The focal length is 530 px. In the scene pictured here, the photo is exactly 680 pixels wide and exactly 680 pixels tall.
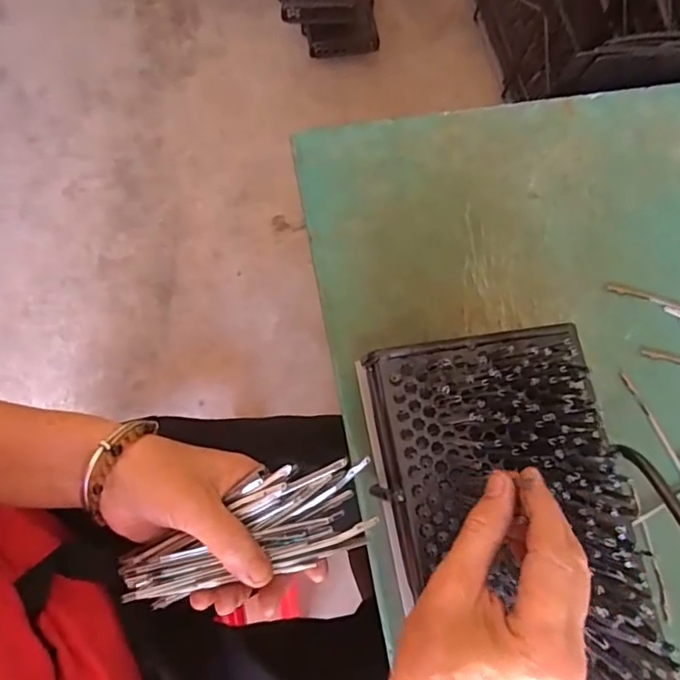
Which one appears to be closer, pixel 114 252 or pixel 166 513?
pixel 166 513

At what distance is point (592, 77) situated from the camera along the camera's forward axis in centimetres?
51.0

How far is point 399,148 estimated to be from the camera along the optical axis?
479mm

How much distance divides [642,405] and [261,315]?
2.447ft

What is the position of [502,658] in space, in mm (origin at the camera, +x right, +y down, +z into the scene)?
(66, 131, 218)

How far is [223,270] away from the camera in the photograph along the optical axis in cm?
108.2

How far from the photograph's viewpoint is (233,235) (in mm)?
1095

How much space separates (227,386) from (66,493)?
2.258 ft

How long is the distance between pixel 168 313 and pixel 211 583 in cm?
82.3

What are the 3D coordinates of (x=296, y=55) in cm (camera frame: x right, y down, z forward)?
(-10.0, -65.9, 123.2)

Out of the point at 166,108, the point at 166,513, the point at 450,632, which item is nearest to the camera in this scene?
the point at 450,632

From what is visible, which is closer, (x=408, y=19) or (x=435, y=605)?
(x=435, y=605)

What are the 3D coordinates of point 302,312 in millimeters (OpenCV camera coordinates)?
(-75, -55, 1057)

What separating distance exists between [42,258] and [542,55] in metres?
1.11

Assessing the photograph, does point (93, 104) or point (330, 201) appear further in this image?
point (93, 104)

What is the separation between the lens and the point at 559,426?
0.31 meters

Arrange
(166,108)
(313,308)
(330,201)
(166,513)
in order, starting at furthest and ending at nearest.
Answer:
(166,108) > (313,308) > (330,201) > (166,513)

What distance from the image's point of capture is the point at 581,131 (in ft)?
1.64

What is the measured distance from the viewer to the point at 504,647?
8.64 inches

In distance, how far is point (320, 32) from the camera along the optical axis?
1190mm

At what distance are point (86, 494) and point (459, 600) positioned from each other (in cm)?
21.1

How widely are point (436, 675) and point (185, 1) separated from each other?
1.47 m

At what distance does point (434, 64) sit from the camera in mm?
1286
